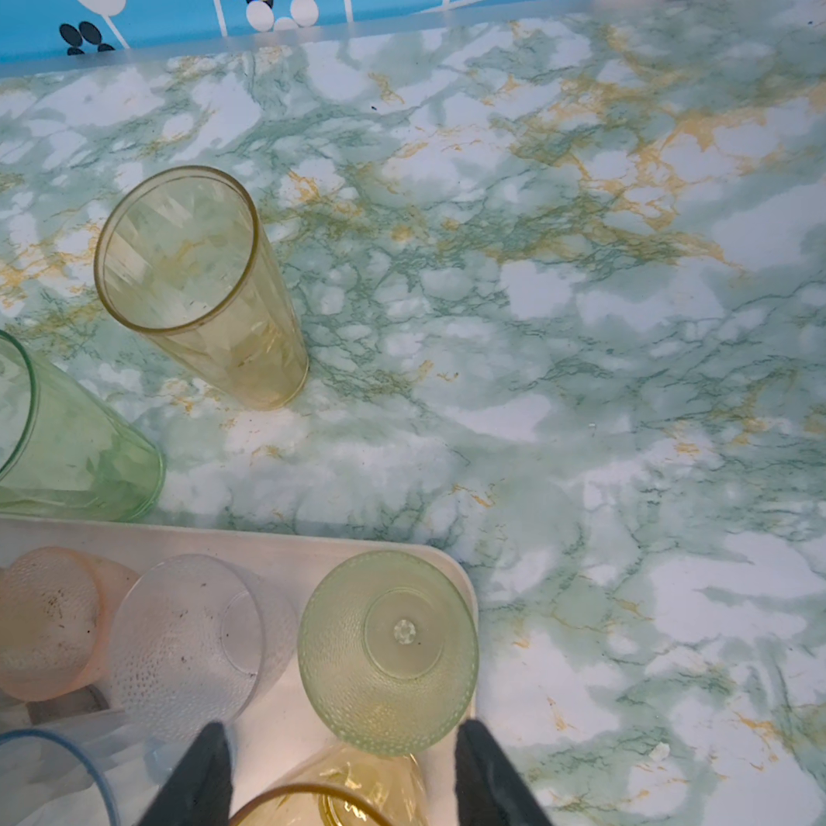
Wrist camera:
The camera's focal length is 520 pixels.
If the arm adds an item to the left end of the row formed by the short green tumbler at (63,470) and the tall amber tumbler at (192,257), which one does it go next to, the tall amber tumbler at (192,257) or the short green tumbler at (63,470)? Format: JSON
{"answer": "the short green tumbler"}
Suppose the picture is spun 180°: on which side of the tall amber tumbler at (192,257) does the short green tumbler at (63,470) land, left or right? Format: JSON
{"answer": "right"}
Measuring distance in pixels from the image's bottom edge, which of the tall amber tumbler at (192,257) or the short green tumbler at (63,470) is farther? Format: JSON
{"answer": "the tall amber tumbler"}
